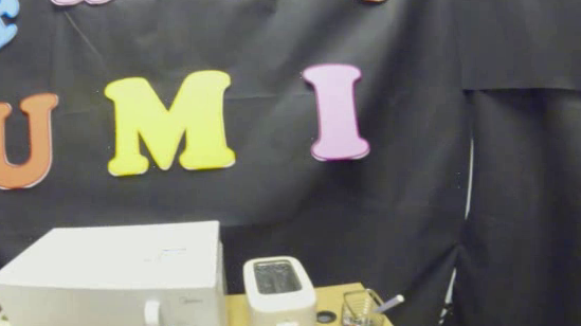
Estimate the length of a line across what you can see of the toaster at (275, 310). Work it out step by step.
Actual span ≈ 11.4 cm
Edges: (249, 313), (315, 306)
Span in pixels = √((315 - 249)² + (313 - 306)²) = 66 px
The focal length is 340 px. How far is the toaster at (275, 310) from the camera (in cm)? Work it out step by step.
Distance = focal length × actual span / span in pixels = 340 × 11.4 / 66 = 58.7 cm
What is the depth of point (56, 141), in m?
0.850
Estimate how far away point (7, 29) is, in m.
0.714
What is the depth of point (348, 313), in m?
0.645
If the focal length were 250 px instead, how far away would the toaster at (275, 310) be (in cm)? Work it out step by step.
Distance = focal length × actual span / span in pixels = 250 × 11.4 / 66 = 43.2 cm
